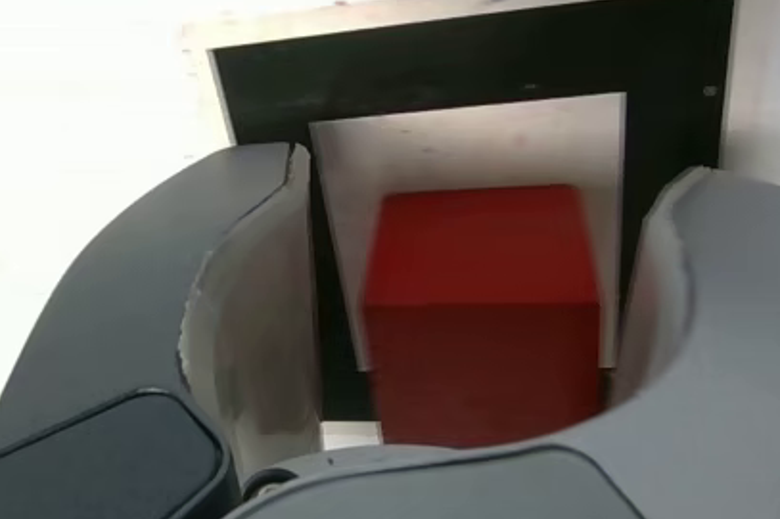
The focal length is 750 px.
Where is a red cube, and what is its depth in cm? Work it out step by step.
Location: (481, 286)
Endpoints: (365, 323), (598, 311)
Size in the image = sqrt((598 - 365)**2 + (323 - 311)**2) = 233 px
Actual size ~ 3.9 cm
Distance from the camera = focal length * actual size / size in the image = 750 * 3.9 / 233 = 12.6 cm
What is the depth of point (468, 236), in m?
0.14
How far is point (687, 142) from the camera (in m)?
0.14
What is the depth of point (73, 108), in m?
0.17
